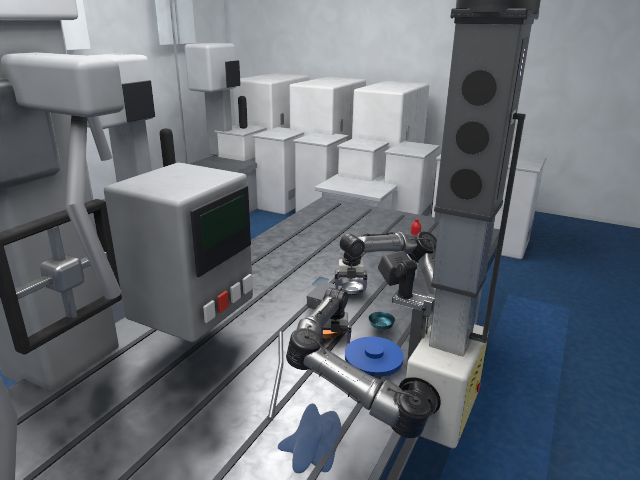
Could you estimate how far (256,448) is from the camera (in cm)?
177.6

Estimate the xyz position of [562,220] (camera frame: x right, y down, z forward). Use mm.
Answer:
(2962, -238, 6170)

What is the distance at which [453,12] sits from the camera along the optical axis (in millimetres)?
1165

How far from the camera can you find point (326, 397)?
2.02 meters

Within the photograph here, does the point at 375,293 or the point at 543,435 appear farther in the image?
the point at 543,435

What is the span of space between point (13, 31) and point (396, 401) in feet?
5.44

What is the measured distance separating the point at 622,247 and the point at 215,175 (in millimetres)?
4987

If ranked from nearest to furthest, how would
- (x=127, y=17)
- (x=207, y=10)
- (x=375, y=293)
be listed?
(x=375, y=293)
(x=127, y=17)
(x=207, y=10)

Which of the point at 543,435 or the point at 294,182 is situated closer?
the point at 543,435

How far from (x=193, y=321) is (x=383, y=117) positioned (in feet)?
13.71

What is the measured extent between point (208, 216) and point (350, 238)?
55.6cm

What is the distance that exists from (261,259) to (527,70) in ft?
14.70

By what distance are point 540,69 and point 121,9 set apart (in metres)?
4.96

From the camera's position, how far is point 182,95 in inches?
280.02

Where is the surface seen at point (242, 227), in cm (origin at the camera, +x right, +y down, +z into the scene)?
(-33.3, -5.4, 216.9)

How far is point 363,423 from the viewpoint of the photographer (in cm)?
189.1

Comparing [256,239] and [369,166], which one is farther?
[369,166]

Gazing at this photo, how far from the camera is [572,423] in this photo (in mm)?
3067

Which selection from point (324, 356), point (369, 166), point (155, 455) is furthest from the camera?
point (369, 166)

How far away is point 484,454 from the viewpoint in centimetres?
283.6

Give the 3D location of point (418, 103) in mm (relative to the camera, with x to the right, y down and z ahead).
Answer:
(1169, -1621, 5997)

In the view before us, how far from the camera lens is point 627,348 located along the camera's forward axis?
3.77 m

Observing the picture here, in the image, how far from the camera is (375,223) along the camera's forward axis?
3.73m
